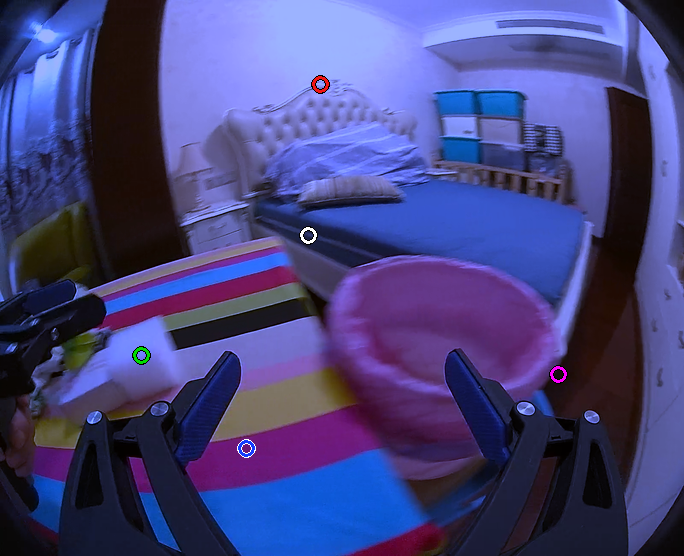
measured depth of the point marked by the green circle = 6.8 inches.
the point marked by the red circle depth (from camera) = 73.9 inches.
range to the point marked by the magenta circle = 35.3 inches.
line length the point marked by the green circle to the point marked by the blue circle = 4.7 inches.
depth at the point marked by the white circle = 51.4 inches.
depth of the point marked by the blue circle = 6.1 inches.
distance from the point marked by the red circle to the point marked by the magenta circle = 107.5 inches.
